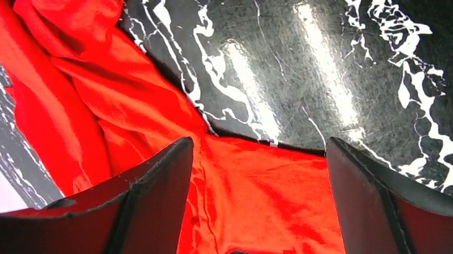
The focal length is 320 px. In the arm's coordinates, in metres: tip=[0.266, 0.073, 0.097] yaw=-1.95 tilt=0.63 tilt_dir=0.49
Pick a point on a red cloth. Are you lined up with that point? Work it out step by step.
Red cloth: pixel (98, 111)
Where the gripper would land if lowered straight down: (322, 79)
Gap right in the picture ≈ -0.235 m
Gap up in the picture ≈ -0.074 m
Picture right, in the arm's axes = (cos(yaw), sin(yaw)) = (cos(-1.95), sin(-1.95)) = (-0.370, -0.929)
Picture up, in the arm's axes = (-sin(yaw), cos(yaw)) = (0.929, -0.370)
Move = gap right × picture right + gap up × picture up = -0.235 × (-0.370, -0.929) + (-0.074) × (0.929, -0.370) = (0.018, 0.246) m
Goal = tip + move = (0.266, 0.073) + (0.018, 0.246) = (0.284, 0.319) m
Length of the move = √(0.018² + 0.246²) = 0.247 m
Lined up (within 0.02 m)? 0.247 ≥ 0.02, so no
